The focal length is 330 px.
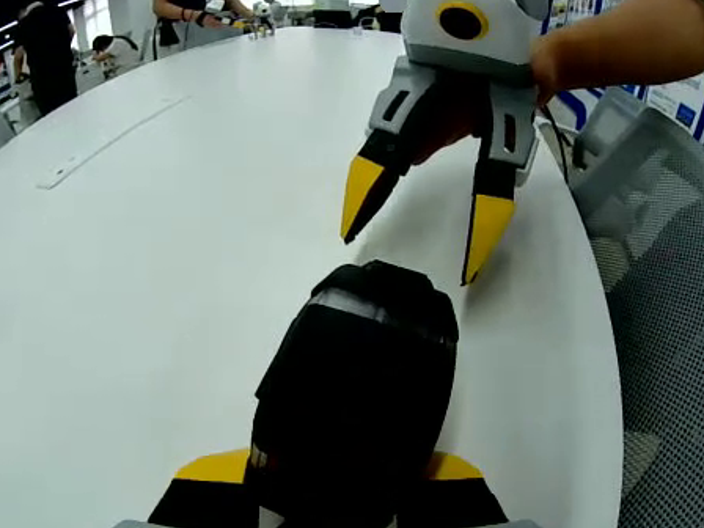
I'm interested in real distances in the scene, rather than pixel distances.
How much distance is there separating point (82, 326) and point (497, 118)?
28.9 cm

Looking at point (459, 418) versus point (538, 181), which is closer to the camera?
point (459, 418)

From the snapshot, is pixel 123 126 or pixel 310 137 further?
pixel 123 126

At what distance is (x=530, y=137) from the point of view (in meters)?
0.166

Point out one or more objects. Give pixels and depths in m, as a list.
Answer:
- tape measure [357, 387]: 0.065 m

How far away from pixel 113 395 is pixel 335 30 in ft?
5.895

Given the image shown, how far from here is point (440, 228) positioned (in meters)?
0.248

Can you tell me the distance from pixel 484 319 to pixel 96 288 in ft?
0.856

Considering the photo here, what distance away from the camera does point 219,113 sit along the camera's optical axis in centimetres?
40.8

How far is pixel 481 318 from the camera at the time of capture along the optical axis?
0.629ft

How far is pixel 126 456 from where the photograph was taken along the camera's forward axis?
0.374 ft

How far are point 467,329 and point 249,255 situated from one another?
0.478ft

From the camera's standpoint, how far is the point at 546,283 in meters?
0.218

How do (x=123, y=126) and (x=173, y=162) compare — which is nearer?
(x=173, y=162)

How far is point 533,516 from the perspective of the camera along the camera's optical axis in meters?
0.109

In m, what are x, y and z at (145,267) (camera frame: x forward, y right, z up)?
(0.200, -0.143, 0.000)

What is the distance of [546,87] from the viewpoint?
0.181 m

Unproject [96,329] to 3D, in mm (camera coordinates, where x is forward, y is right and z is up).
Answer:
(161, -160, -37)
